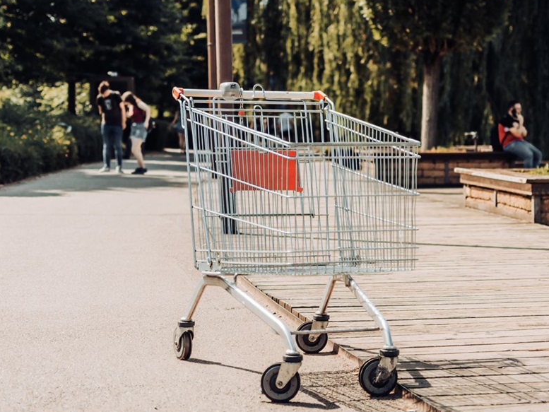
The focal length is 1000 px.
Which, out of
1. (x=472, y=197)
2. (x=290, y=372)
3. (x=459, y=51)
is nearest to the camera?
(x=290, y=372)

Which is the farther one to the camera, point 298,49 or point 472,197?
point 298,49

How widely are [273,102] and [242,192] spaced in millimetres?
542

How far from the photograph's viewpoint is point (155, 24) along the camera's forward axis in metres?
36.9

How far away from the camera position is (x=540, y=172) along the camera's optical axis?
12.7 meters

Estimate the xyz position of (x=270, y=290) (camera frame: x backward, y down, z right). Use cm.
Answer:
(-724, 61, -3)

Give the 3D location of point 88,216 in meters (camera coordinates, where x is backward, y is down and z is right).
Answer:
(-12.77, 0.13, -2.37)

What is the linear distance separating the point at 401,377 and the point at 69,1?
92.0 ft

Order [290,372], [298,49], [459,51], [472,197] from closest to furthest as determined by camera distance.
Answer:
[290,372] → [472,197] → [459,51] → [298,49]

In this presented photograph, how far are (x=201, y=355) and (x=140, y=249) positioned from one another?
4457 millimetres

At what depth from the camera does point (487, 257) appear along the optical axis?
346 inches

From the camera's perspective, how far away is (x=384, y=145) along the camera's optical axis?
15.5 feet

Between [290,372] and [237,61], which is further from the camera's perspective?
[237,61]

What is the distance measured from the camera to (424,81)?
20757 mm

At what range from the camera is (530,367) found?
193 inches

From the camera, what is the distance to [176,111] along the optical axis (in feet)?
146

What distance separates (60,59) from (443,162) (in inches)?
673

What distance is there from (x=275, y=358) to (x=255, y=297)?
6.04 feet

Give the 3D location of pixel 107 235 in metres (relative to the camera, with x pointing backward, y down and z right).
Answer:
(-10.90, 0.32, -1.82)

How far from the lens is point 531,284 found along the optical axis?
731 cm

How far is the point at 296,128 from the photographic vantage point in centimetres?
554

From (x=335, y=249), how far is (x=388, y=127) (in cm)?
1868

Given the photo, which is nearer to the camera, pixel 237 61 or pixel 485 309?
pixel 485 309
